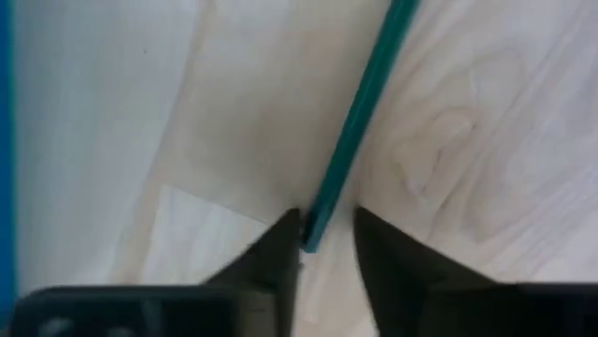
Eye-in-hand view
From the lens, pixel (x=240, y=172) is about 11 centimetres away.
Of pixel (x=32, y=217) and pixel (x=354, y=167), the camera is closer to pixel (x=354, y=167).
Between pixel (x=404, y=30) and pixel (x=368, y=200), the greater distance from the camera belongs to pixel (x=368, y=200).
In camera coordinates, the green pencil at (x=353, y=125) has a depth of 10 centimetres.
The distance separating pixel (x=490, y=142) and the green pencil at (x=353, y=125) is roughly 5 centimetres.
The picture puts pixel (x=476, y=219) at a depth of 11 centimetres.
